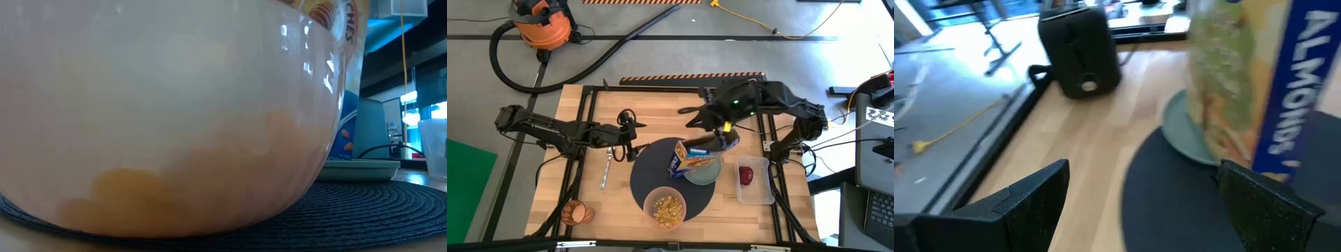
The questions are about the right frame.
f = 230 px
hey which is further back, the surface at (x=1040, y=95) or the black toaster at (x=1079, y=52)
The surface at (x=1040, y=95)

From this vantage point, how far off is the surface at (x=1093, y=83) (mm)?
453 mm

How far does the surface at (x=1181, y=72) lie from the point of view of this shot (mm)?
502 mm

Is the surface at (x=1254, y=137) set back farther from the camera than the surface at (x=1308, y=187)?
Nope

